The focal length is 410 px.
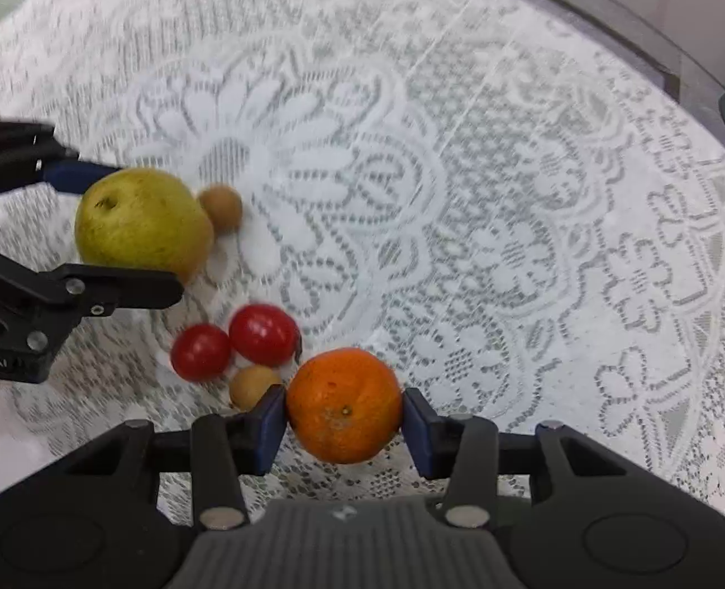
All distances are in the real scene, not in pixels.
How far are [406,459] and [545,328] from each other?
0.11 meters

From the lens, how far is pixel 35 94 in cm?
25.4

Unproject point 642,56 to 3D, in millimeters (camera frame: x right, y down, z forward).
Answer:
(802, -673, 844)

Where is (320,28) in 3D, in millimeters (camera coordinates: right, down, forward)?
(-29, -201, 269)

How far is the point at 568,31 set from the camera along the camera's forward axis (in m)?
0.29

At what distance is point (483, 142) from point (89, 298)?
23.5 cm

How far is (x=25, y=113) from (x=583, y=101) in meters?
0.46

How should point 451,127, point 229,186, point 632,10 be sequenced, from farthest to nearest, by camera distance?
1. point 632,10
2. point 451,127
3. point 229,186

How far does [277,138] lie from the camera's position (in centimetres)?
24.3

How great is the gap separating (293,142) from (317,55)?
8.0 cm

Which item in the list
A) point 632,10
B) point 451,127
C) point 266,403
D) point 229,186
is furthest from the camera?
point 632,10

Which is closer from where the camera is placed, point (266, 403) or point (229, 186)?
point (266, 403)

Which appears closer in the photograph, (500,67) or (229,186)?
(229,186)

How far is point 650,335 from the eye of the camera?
22.4cm

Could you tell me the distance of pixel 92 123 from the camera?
245 millimetres

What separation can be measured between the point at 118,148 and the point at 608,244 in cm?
33.3

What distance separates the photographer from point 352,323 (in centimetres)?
21.9

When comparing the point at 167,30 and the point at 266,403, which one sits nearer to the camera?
the point at 266,403

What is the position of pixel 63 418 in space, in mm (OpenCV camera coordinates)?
(-179, 75, 197)

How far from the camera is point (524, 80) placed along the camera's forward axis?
26.5 centimetres

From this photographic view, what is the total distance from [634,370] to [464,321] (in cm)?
12.0

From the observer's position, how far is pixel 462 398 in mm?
212

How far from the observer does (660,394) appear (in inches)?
8.43
